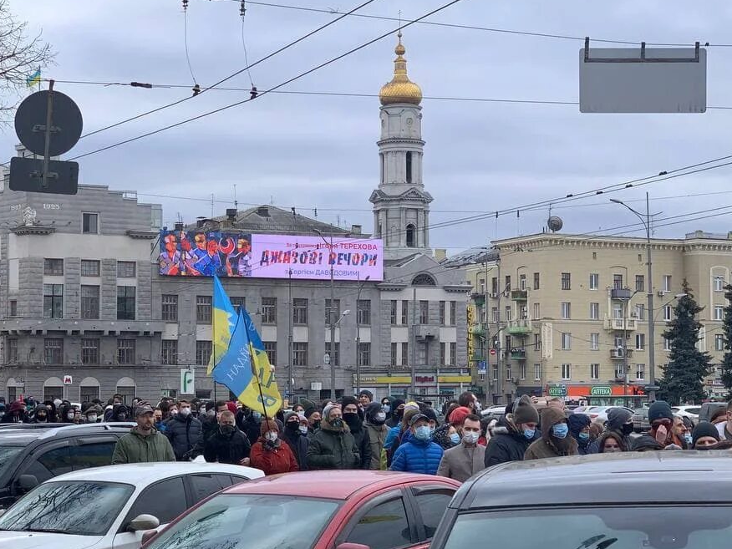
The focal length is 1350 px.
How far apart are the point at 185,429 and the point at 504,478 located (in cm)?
1592

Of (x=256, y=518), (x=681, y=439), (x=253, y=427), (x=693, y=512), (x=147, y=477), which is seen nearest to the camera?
(x=693, y=512)

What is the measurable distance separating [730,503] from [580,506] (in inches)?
18.3

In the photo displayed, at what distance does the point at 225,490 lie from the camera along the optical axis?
30.7ft

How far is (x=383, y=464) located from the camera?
1762cm

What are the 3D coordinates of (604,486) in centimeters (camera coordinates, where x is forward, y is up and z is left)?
(439, -69, -78)

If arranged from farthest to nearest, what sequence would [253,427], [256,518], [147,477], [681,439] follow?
[253,427] → [681,439] → [147,477] → [256,518]

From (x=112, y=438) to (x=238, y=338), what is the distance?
4.95 m

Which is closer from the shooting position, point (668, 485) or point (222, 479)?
point (668, 485)

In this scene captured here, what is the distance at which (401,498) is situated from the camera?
9.20 m

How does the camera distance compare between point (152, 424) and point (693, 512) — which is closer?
point (693, 512)

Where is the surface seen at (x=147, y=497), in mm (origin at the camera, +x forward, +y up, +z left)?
(10706, -1787, 1750)

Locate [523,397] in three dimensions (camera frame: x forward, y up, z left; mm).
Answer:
(14505, -1320, -1691)

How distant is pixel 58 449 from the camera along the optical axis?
13.5m

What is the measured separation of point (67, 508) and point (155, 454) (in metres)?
3.24

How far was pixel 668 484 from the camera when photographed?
4.34 metres

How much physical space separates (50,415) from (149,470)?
19465 mm

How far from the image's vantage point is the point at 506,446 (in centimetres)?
1244

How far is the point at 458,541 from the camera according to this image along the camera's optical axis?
174 inches

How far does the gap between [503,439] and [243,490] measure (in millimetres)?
3917

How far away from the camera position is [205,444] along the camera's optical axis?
57.2ft

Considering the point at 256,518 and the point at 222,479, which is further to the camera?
the point at 222,479

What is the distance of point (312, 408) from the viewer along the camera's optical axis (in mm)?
23693
